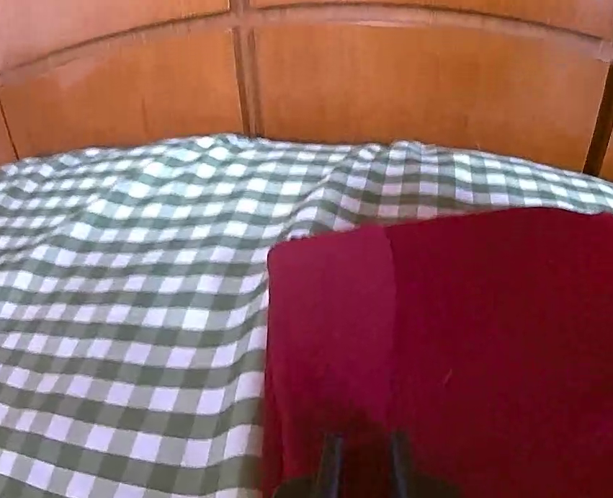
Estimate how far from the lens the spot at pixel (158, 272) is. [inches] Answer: 12
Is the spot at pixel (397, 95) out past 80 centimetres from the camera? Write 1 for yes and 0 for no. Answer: 0
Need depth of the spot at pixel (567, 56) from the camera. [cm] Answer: 37
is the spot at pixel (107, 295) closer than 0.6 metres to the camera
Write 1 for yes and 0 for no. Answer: 1
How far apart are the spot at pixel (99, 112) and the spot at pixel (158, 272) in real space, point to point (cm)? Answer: 34
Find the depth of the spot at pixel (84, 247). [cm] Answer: 34
